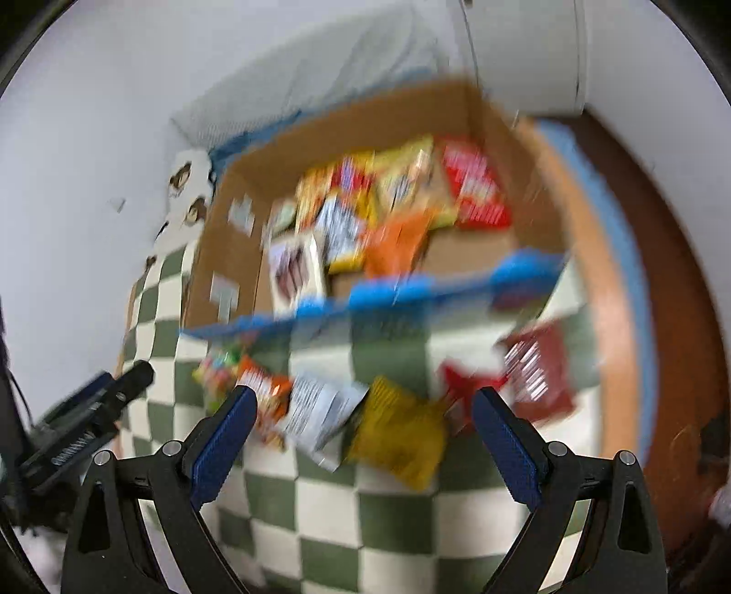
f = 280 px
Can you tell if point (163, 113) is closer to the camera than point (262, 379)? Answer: No
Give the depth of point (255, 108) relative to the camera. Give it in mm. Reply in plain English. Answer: Around 1190 mm.
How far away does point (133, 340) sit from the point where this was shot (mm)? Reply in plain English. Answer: Roughly 421 mm.
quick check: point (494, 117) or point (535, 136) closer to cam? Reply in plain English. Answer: That would be point (494, 117).
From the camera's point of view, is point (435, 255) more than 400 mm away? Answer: No
